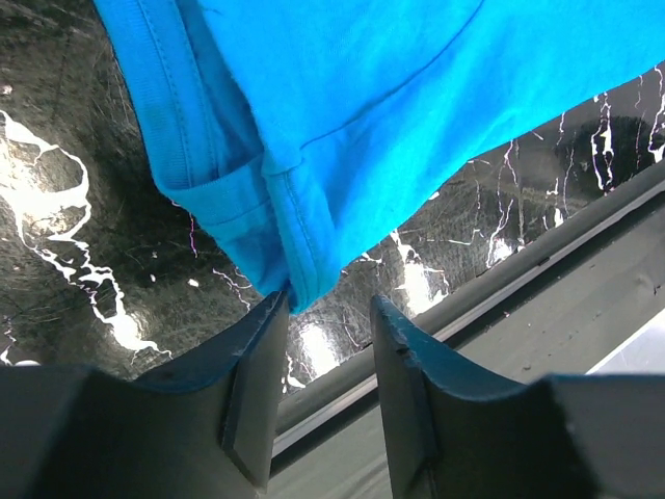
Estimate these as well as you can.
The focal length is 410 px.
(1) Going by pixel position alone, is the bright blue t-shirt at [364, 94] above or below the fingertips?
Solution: Above.
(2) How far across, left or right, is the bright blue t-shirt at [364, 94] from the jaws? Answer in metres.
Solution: 0.013 metres to the right.
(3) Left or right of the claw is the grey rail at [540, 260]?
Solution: Right.
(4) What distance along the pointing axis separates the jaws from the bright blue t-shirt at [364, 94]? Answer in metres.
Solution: About 0.067 metres.
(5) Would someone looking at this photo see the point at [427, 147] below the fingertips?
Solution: No.
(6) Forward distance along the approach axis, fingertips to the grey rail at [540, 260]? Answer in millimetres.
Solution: About 90 millimetres.
